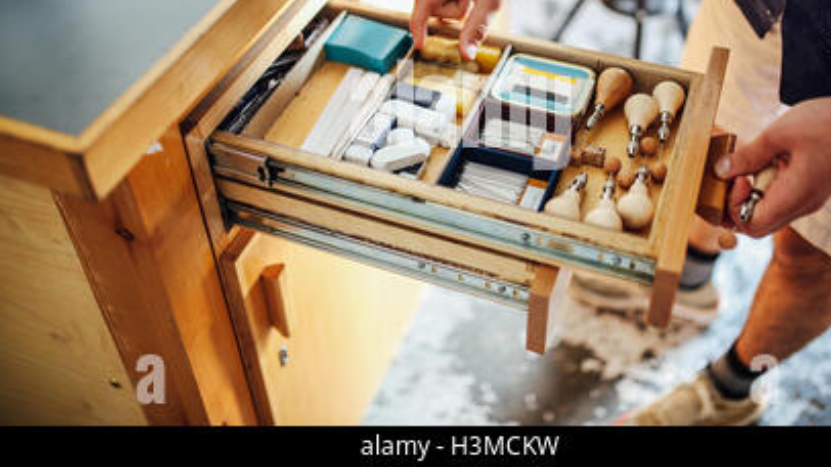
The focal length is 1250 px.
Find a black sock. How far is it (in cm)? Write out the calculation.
Position in the image: (733, 375)
Edges: (719, 359), (750, 394)
Size in pixels = √((750 - 719)² + (394 - 359)²) = 47 px
True size ≈ 7.6 cm
Depth = focal length · true size / size in pixels = 1250 · 7.6 / 47 = 202.1 cm
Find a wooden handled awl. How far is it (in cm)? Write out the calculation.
Position in the image: (637, 201)
Edges: (633, 228), (643, 166)
Size in pixels = √((643 - 633)² + (228 - 166)²) = 63 px
True size ≈ 7.0 cm
Depth = focal length · true size / size in pixels = 1250 · 7.0 / 63 = 138.9 cm
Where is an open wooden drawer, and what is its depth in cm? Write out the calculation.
Position in the image: (436, 211)
Edges: (191, 158), (719, 211)
Size in pixels = √((719 - 191)² + (211 - 158)²) = 531 px
True size ≈ 60.4 cm
Depth = focal length · true size / size in pixels = 1250 · 60.4 / 531 = 142.2 cm
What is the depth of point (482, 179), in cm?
150.9
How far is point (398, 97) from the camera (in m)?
1.59
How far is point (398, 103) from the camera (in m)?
1.56
